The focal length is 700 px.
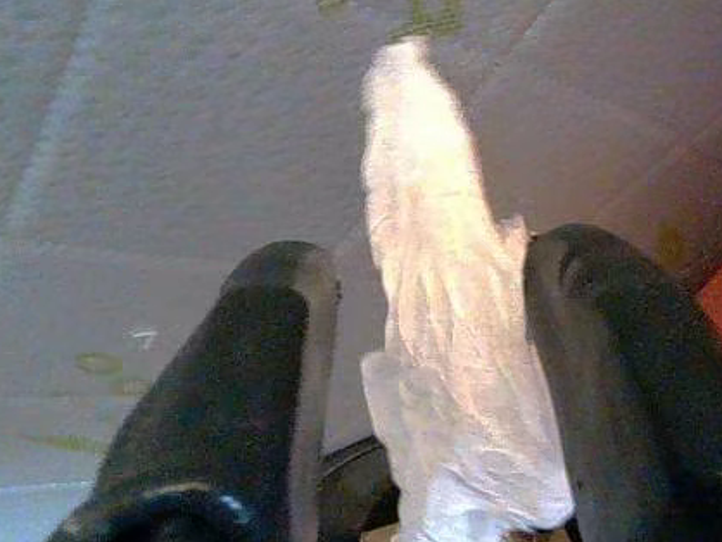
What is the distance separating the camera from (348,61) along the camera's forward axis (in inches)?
6.79

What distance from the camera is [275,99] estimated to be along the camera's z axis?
6.94 inches

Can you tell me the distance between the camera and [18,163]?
0.567 feet

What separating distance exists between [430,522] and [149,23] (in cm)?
11.5

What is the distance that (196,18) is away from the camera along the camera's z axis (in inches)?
6.04

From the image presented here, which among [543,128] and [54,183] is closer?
[54,183]

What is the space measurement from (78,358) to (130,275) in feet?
0.173

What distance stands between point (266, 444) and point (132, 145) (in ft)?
0.438

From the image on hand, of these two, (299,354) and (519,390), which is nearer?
(299,354)

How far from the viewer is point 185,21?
153mm

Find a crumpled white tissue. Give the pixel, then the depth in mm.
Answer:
(453, 378), 110 mm

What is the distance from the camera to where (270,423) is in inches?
2.44

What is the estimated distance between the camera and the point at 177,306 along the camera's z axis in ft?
0.790

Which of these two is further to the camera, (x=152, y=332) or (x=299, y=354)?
(x=152, y=332)

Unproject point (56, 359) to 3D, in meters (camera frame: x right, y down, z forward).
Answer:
(-0.105, 0.032, 0.250)

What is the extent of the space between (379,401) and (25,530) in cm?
35.0

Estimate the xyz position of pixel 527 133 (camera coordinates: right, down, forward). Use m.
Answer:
(0.051, -0.042, 0.215)

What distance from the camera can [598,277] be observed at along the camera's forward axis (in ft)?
0.249
